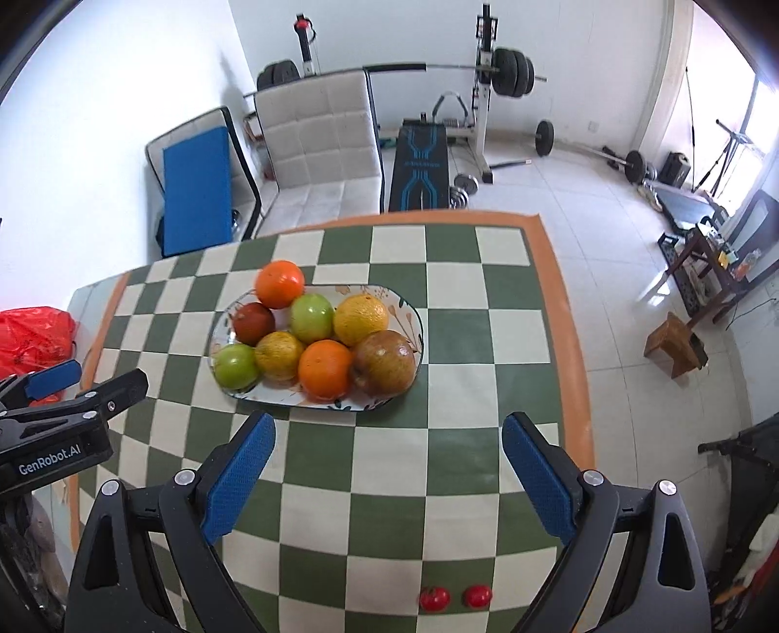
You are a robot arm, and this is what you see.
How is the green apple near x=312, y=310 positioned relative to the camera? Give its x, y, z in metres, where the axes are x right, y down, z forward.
(-0.084, -0.023, 0.332)
